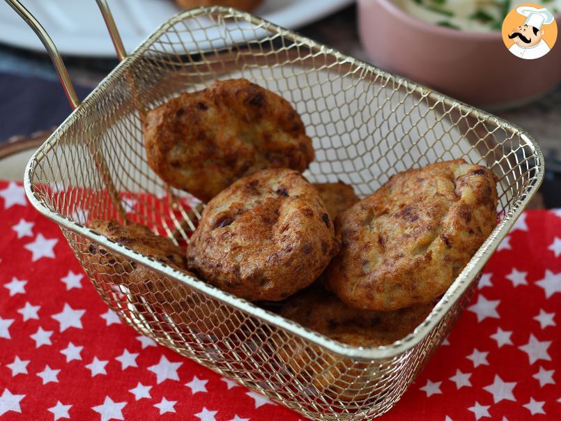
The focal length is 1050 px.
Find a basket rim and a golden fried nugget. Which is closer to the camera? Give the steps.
Basket rim: at (264, 313), depth: about 28.3 cm
Golden fried nugget: at (224, 137), depth: about 34.1 cm
Depths: 28.3 < 34.1
Answer: basket rim
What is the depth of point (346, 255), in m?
0.32
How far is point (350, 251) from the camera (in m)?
0.32
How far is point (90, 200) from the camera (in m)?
0.35
